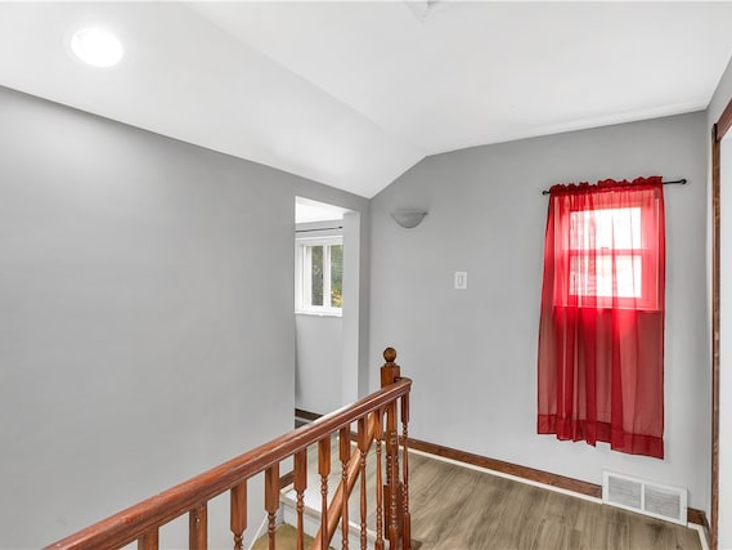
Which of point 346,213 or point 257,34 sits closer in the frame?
point 257,34

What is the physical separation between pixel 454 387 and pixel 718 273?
178 centimetres

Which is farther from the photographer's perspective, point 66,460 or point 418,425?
point 418,425

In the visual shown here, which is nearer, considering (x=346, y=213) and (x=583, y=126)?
(x=583, y=126)

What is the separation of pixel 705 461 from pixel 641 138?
1939 mm

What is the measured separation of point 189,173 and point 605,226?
2495mm

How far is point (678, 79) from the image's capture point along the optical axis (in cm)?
201

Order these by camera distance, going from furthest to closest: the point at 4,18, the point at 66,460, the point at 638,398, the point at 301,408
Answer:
the point at 301,408, the point at 638,398, the point at 66,460, the point at 4,18

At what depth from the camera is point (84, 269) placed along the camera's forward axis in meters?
1.71

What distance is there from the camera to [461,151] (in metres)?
3.13

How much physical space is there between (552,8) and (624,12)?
11.2 inches

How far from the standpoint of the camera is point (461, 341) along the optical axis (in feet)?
10.1

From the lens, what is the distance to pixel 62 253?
1.65 metres

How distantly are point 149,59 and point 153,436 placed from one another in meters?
1.70

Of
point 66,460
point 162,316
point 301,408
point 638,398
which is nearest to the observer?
point 66,460

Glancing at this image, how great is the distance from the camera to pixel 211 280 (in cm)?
225

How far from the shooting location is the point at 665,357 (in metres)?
2.42

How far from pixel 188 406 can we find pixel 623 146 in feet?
9.88

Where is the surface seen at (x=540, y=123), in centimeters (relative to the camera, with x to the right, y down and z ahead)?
(113, -98, 260)

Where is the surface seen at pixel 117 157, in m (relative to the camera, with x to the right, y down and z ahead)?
(-1.14, -0.54, 1.83)

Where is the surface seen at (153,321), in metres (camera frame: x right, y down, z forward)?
(-1.05, 0.23, 1.97)

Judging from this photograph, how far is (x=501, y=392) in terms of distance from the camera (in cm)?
293

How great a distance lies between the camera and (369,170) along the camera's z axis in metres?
3.15
